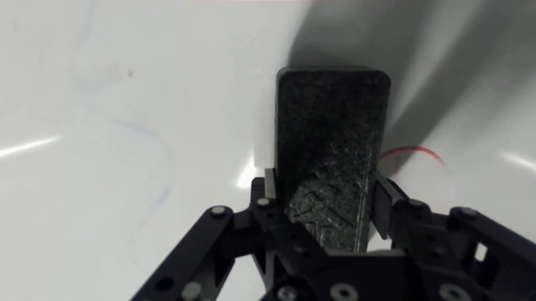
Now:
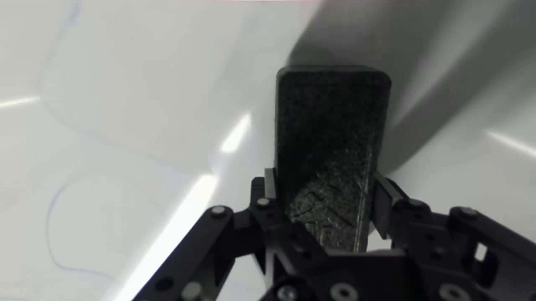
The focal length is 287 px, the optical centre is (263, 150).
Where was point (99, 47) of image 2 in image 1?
[173, 217]
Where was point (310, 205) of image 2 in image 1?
moved
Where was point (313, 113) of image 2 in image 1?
moved
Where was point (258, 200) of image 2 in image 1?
on the gripper
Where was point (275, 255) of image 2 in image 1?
on the gripper
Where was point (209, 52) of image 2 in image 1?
hidden
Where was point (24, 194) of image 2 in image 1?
out of view
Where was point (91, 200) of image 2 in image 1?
out of view
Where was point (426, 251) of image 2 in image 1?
on the gripper
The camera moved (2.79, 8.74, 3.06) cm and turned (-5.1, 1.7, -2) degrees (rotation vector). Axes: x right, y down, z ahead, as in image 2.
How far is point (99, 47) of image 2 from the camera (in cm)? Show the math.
Same point in image 1: (173, 217)
Lens distortion: small
Corrected for the turn = (173, 217) rotated by (5.1, -1.7, 2) degrees = (163, 188)
Disparity in y = 188 - 47 = 141 px
Pixels from centre = 188 - 150 = 38 px
Depth = (focal length * move down - pixels from centre * move ahead) / disparity = (287 * 8.74 - 38 * 3.06) / 141 = (2508.38 - 116.28) / 141 = 2392.1 / 141 = 17.0 cm
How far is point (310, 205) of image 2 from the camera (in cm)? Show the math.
Same point in image 1: it moved, so can't triangulate
Depth: about 14.8 cm
